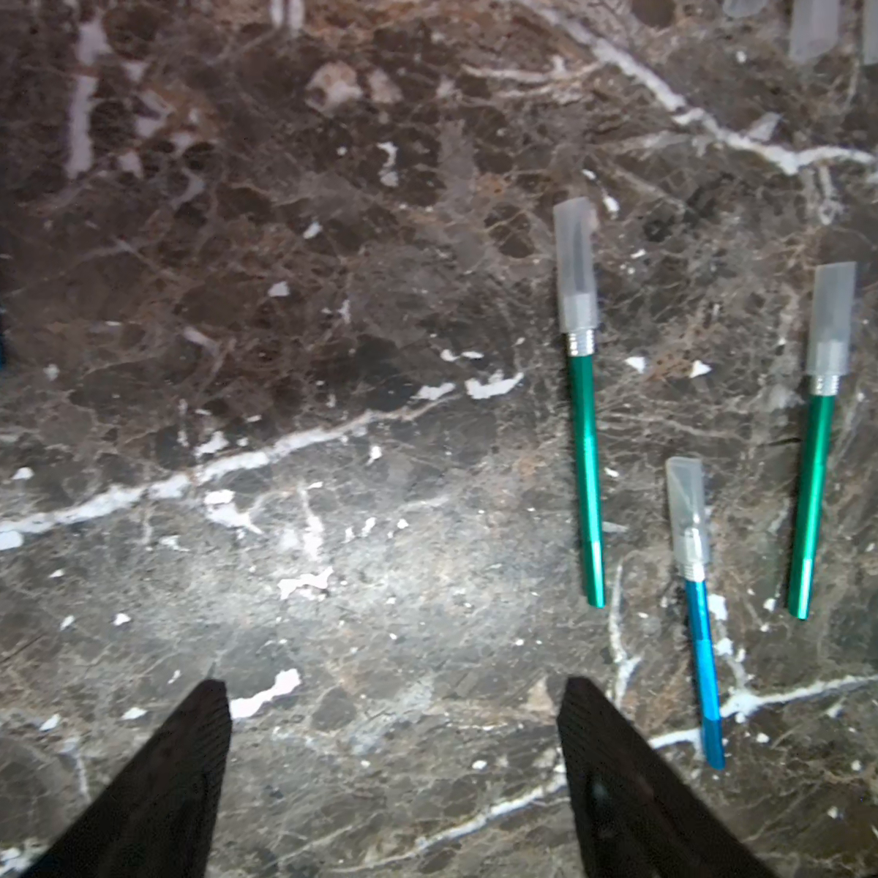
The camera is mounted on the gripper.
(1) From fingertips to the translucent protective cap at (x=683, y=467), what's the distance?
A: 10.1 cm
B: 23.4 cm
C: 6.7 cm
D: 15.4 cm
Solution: D
